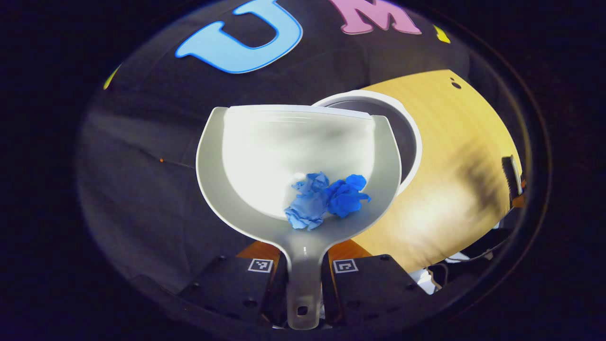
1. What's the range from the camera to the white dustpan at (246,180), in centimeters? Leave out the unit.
14.3
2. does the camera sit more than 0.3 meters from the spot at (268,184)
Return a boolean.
false
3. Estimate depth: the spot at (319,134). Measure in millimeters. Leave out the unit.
146
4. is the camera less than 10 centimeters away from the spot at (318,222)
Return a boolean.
false
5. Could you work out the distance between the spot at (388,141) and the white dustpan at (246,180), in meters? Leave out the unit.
0.152
